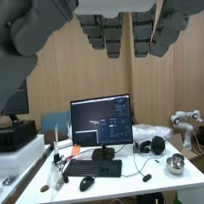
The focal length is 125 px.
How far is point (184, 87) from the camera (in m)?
2.827
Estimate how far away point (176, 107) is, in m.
2.879
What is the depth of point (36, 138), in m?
1.297
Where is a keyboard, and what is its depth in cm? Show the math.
Position in the image: (93, 167)
Edges: (65, 168), (121, 168)
Apparent span = 121 − 65 = 56 px
Real span ≈ 44.5 cm
Distance from the camera = focal length × real span / apparent span = 125 × 44.5 / 56 = 99.3 cm
